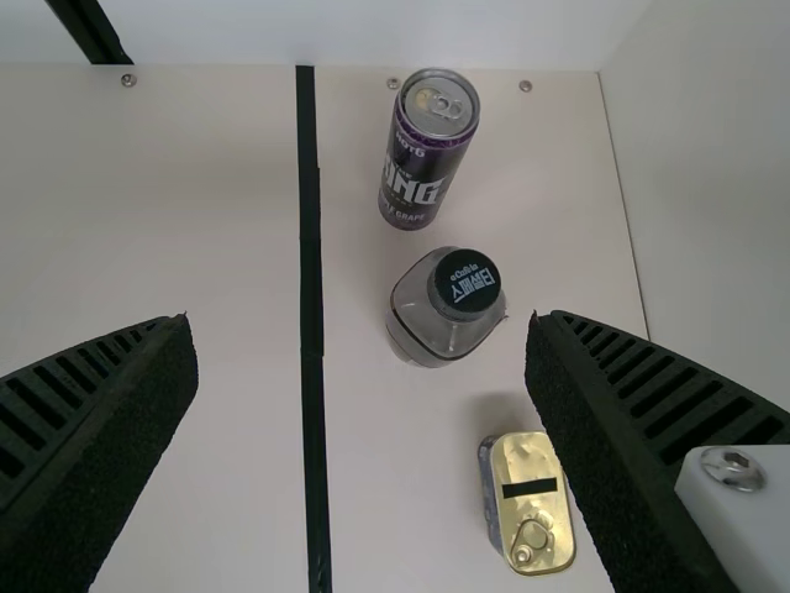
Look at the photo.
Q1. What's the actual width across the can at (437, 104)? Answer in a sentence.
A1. The can at (437, 104) measures 2.1 inches across.

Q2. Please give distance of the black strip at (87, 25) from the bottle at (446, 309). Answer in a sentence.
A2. Between the black strip at (87, 25) and the bottle at (446, 309), the distance is 16.3 inches.

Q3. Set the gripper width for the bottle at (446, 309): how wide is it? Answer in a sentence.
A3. For the bottle at (446, 309), the width is 2.5 inches.

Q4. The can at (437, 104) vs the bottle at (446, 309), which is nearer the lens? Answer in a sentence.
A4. Checking the can at (437, 104) against the bottle at (446, 309), the one with less depth is the bottle.

